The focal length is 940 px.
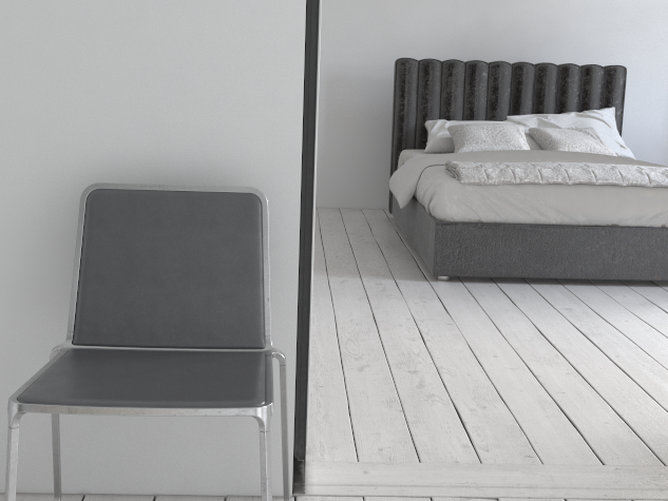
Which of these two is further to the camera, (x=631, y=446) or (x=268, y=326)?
(x=631, y=446)

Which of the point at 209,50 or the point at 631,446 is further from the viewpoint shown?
the point at 631,446

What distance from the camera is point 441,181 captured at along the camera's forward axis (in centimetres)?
483

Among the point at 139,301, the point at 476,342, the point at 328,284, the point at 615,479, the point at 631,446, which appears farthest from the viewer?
the point at 328,284

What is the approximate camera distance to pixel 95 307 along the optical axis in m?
2.09

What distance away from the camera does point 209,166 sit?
2.22 m

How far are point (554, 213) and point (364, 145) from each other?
2.67 m

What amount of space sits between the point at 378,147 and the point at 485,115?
92 centimetres

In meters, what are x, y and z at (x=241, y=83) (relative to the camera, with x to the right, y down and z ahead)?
(-0.22, -0.39, 2.18)

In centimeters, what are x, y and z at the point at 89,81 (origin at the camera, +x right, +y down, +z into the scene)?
(-57, -39, 217)

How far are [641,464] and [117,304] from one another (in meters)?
1.53

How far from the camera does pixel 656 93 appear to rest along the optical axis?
23.7 feet

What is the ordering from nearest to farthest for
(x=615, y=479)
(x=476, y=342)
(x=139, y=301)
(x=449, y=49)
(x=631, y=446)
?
(x=139, y=301), (x=615, y=479), (x=631, y=446), (x=476, y=342), (x=449, y=49)

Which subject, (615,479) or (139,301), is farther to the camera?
(615,479)

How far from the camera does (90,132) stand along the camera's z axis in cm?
219

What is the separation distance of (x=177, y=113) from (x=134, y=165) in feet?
0.53

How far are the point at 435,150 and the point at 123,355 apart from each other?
4.51 m

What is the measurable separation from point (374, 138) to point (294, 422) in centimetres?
492

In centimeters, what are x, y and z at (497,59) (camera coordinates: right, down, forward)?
(125, -146, 713)

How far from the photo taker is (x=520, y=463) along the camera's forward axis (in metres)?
2.63

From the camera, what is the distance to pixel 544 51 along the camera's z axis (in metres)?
7.13

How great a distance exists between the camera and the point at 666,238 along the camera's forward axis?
4832 mm

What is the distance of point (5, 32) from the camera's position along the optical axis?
2136 mm
